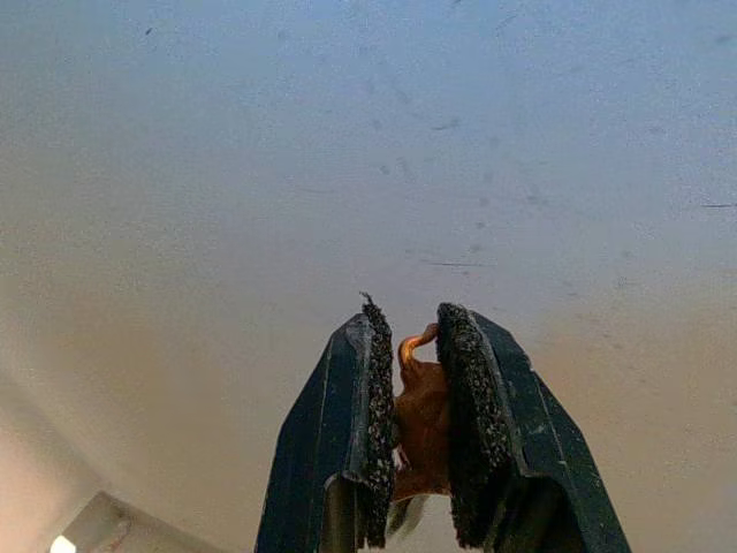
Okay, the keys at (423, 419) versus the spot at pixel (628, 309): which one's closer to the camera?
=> The keys at (423, 419) is the nearer one.
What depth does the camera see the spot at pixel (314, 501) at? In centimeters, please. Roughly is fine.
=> Its depth is about 6 centimeters.
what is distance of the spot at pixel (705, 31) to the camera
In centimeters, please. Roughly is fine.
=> 11 centimeters.
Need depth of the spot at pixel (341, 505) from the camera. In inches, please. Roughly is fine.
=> Roughly 3 inches from the viewpoint.
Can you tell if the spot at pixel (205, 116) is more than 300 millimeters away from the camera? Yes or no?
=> No
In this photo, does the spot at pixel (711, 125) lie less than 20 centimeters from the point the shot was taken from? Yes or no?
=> Yes
